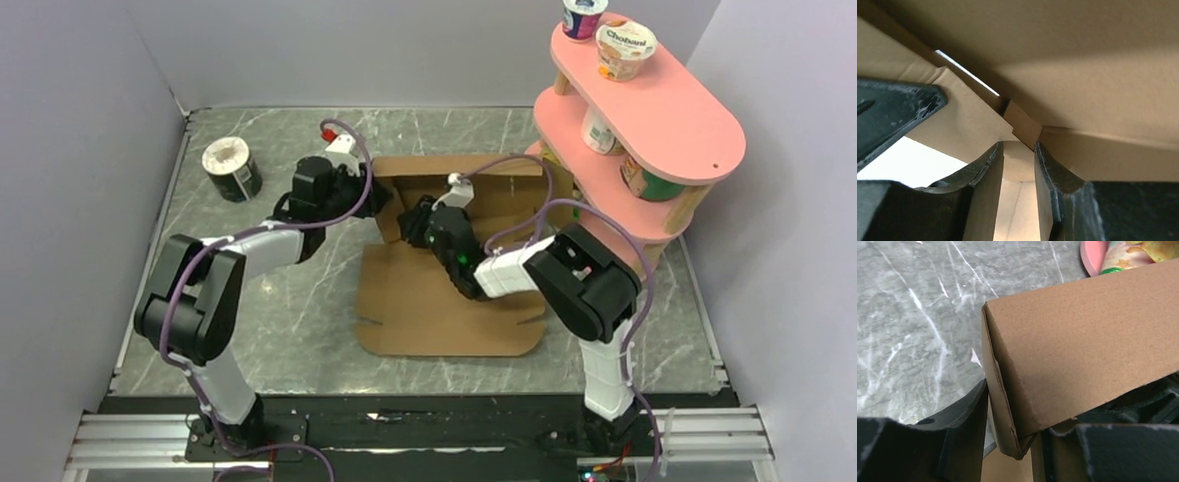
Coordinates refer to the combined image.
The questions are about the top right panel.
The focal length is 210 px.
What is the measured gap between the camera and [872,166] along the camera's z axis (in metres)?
0.397

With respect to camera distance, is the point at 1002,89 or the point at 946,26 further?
the point at 1002,89

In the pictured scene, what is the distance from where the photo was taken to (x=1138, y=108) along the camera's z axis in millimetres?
121

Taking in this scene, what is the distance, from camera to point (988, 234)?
0.303 ft

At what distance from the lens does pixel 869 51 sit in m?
0.097

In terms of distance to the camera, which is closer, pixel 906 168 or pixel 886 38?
pixel 886 38

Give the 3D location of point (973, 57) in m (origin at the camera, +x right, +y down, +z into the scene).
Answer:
(-0.028, -0.039, 0.131)

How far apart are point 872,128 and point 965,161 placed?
0.254 feet

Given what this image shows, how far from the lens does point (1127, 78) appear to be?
0.340ft

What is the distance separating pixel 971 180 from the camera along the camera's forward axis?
0.080 metres

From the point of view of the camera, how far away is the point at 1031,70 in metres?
0.125

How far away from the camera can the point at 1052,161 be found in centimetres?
10.3

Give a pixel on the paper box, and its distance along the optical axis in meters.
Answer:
(1090, 73), 0.110 meters

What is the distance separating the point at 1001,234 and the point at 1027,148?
9.9 centimetres

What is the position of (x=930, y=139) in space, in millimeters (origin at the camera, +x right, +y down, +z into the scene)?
(-61, 13, 147)

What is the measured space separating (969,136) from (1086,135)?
3.67 inches

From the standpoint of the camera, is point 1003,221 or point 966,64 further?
point 1003,221

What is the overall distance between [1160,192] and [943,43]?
128 mm
